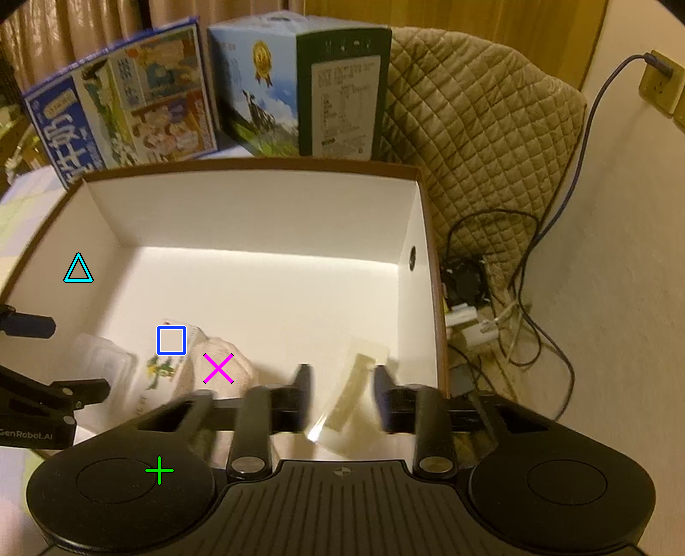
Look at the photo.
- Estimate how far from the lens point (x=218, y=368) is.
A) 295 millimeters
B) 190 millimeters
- B) 190 millimeters
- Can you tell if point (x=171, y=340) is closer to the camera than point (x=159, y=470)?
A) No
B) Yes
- A) No
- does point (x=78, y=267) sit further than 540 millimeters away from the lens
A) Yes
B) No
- B) No
